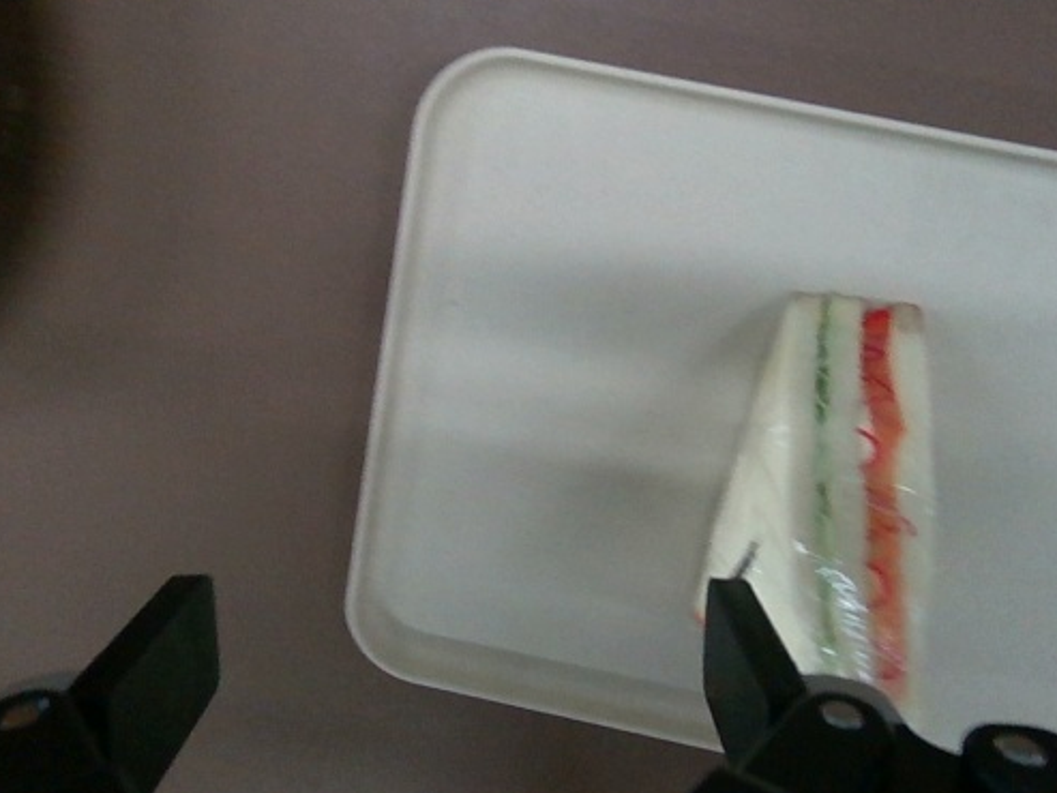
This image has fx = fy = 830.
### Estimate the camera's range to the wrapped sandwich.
roughly 267 millimeters

